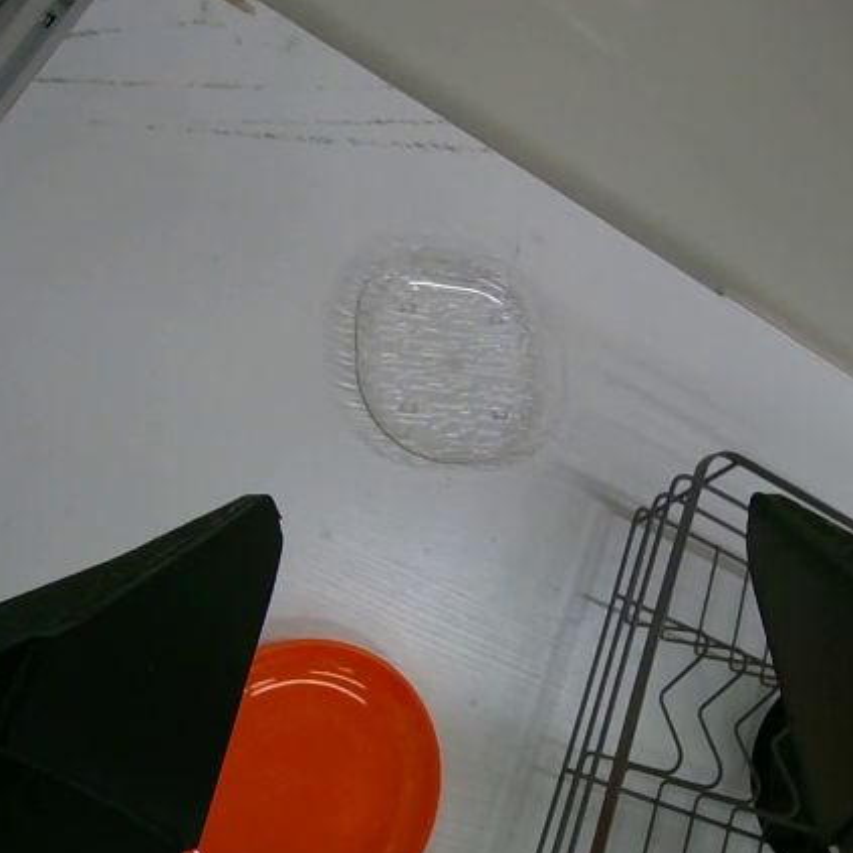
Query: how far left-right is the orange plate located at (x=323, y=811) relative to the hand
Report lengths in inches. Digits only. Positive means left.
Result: 4.2
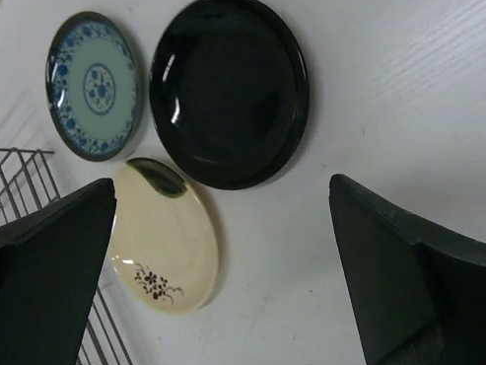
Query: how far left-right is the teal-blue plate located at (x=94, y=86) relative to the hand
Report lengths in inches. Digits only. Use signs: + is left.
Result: 5.6
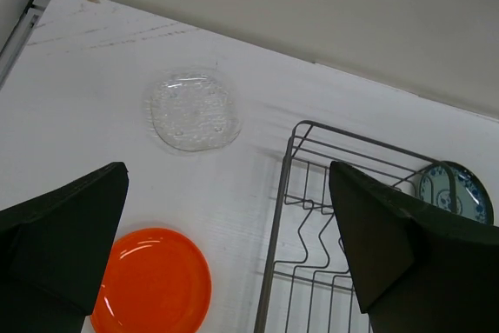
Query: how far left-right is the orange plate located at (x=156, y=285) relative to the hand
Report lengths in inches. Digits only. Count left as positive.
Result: 4.0
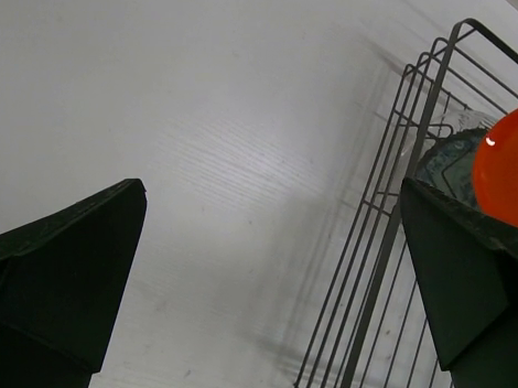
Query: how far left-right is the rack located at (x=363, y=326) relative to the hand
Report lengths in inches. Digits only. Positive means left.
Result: -2.7
